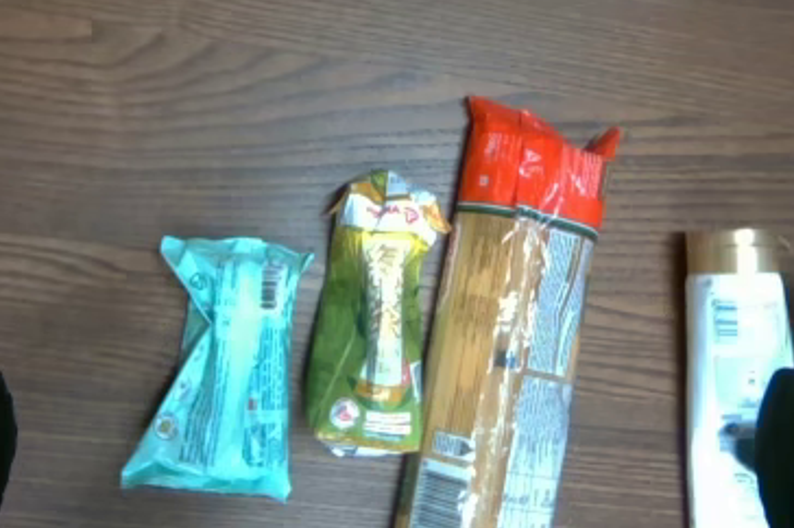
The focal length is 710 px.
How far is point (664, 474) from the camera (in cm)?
40.8
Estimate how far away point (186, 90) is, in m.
0.403
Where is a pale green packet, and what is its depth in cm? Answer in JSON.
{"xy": [212, 448], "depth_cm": 33.9}
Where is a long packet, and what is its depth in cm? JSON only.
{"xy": [480, 487], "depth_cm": 34.9}
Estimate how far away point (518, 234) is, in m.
0.376
